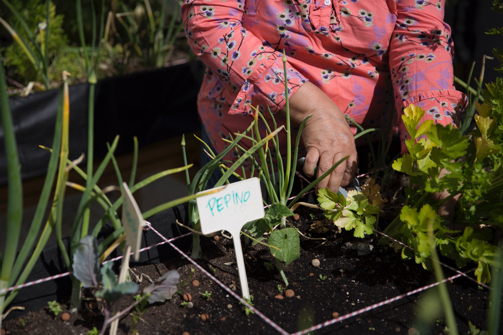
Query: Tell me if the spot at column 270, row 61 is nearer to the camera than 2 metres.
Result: Yes.
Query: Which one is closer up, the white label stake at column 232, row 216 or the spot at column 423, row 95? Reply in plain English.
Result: That would be the white label stake at column 232, row 216.
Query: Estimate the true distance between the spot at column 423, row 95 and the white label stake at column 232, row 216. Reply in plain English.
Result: Estimated: 0.375 metres.
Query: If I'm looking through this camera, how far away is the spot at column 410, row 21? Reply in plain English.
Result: Somewhere near 0.932 metres.
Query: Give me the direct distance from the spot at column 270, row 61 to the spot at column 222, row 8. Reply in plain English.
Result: Estimated: 0.116 metres.
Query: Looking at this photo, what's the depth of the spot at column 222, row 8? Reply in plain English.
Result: 0.898 metres.
